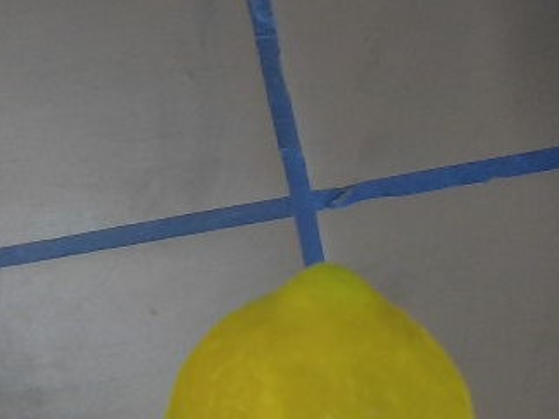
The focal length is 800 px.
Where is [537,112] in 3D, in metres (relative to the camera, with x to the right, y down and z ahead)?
(0.111, -0.042, 0.346)

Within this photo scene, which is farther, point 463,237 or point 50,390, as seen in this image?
point 50,390

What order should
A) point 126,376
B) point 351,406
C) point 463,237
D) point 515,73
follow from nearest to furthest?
point 351,406 < point 515,73 < point 463,237 < point 126,376

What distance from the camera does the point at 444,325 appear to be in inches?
14.84

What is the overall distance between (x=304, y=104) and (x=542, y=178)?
0.361ft

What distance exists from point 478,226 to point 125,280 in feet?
0.545

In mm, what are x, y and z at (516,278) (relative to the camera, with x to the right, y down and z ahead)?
(108, 32, 368)

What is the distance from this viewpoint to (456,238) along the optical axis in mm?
364

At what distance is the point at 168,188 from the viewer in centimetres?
36.5

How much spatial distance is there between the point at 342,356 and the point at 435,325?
0.842ft

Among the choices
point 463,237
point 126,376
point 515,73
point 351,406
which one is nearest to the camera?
point 351,406

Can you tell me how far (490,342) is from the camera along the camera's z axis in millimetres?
378

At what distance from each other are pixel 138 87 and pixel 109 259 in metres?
0.084

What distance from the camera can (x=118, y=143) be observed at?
14.16 inches

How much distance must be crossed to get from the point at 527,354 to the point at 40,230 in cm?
23.6

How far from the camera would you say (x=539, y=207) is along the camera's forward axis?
14.09 inches

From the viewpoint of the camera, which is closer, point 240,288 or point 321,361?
point 321,361

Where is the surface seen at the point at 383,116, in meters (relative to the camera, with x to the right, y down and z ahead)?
(0.046, -0.041, 0.350)

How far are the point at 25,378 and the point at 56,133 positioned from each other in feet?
0.418

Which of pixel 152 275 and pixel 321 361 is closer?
pixel 321 361

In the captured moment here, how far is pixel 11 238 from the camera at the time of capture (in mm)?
376

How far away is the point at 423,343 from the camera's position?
0.464 feet

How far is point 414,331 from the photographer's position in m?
0.144
